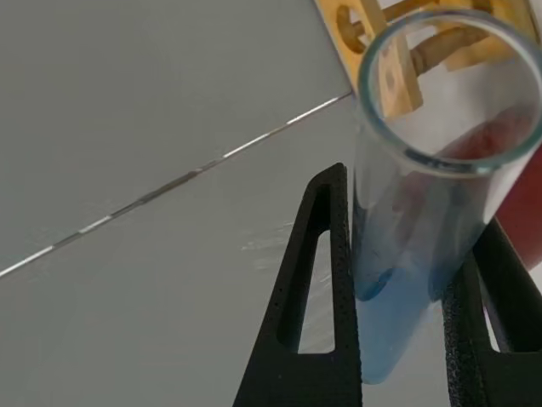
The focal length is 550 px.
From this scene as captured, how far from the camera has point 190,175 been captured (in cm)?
43.7

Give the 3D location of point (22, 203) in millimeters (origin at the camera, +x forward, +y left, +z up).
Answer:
(406, 170, 0)

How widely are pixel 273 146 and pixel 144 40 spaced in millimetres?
125

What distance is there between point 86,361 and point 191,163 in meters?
0.17

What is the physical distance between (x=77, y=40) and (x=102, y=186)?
10.3cm

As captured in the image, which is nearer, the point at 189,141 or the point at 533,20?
the point at 533,20

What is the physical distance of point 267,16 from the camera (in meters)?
0.44

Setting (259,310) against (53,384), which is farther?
(259,310)

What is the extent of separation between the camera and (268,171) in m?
0.45

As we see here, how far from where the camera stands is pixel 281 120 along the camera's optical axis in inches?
17.82

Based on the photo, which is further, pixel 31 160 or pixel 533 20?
pixel 31 160

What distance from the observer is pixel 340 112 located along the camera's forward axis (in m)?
0.47

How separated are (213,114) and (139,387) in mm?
219

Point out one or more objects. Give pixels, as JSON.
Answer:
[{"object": "blue-pigment test tube", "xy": [420, 240]}]

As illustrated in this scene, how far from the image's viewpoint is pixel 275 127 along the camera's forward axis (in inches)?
17.78

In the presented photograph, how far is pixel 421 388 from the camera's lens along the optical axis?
52.3 cm

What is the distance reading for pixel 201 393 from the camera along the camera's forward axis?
17.93 inches

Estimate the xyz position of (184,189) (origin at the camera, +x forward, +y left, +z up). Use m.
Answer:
(0.435, 0.065, 0.011)
